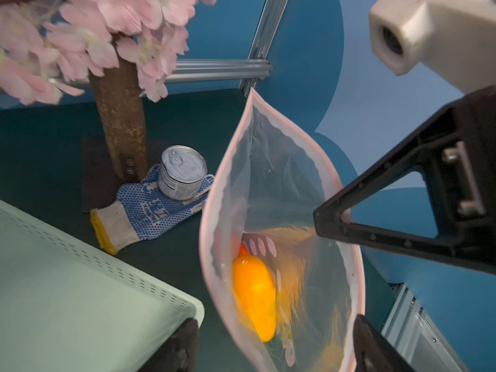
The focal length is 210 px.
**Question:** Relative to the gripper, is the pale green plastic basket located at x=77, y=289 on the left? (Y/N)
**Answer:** Y.

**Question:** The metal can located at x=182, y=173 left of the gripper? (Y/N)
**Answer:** Y.

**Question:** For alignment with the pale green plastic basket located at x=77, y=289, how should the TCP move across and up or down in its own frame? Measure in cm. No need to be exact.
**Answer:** Left 26 cm, then down 13 cm.

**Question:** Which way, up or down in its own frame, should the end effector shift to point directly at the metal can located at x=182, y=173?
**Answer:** Down.

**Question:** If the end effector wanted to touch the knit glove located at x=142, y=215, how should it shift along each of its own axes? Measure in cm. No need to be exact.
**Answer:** Left 22 cm, then down 8 cm, then forward 23 cm.

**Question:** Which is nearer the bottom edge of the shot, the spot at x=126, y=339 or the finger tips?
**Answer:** The spot at x=126, y=339.

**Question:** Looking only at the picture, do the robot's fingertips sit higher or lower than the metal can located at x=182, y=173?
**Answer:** Lower.

